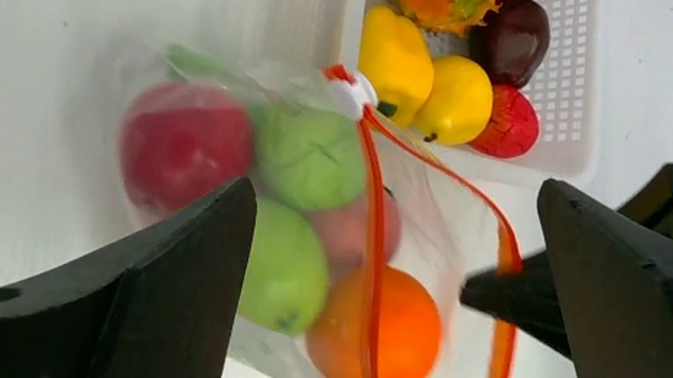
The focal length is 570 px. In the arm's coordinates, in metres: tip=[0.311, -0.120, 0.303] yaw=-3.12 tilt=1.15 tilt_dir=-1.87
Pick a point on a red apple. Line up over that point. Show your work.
Red apple: at (185, 133)
Going straight down, the gripper lands at: (159, 209)
Gap right in the picture: about -0.009 m (as if seen from straight overhead; perspective puts the point's pixel right of the landing spot)
Gap up in the picture: about 0.040 m
Picture right, in the arm's axes = (cos(yaw), sin(yaw)) = (cos(-3.12), sin(-3.12)) = (-1.000, -0.022)
Picture up, in the arm's axes = (-sin(yaw), cos(yaw)) = (0.022, -1.000)
Move = gap right * picture right + gap up * picture up = -0.009 * (-1.000, -0.022) + 0.040 * (0.022, -1.000) = (0.010, -0.040) m
New position = tip + move = (0.311, -0.120) + (0.010, -0.040) = (0.321, -0.160) m
Length of the move = sqrt(0.010^2 + (-0.040)^2) = 0.041 m
Lined up already (within 0.02 m)? 0.041 >= 0.02, so no
